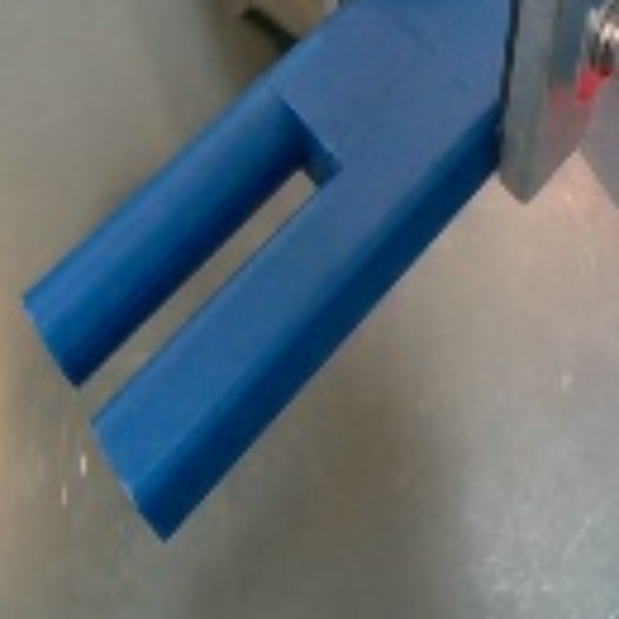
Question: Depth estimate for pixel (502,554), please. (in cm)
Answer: ~19.8 cm

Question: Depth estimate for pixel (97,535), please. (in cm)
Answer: ~20.9 cm

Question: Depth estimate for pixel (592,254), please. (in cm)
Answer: ~23.3 cm

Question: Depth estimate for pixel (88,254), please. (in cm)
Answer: ~14.1 cm

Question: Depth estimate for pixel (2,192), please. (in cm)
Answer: ~25.8 cm

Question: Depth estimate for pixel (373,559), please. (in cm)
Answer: ~20.1 cm

